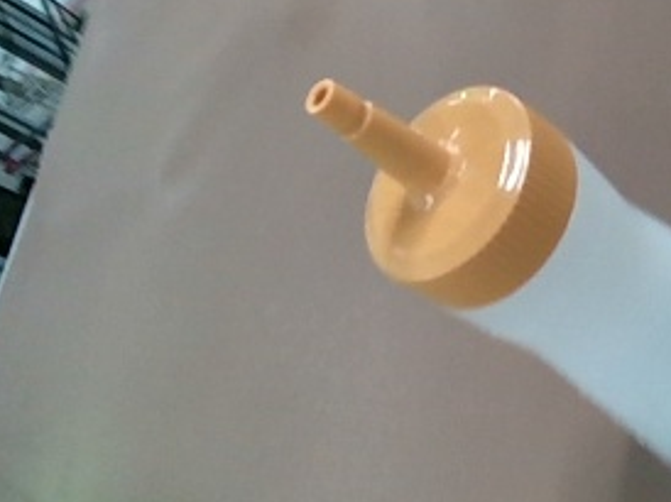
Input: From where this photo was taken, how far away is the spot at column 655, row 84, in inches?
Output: Roughly 15.7 in.
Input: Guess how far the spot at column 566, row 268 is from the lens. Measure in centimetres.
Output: The camera is 21.7 cm from the spot at column 566, row 268.
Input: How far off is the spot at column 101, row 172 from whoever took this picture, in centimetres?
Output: About 79.2 cm from the camera.
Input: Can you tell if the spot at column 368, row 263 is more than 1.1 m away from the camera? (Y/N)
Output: N
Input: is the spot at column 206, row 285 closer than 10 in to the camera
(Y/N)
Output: N
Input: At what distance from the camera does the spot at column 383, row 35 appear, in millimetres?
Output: 574 mm, roughly.
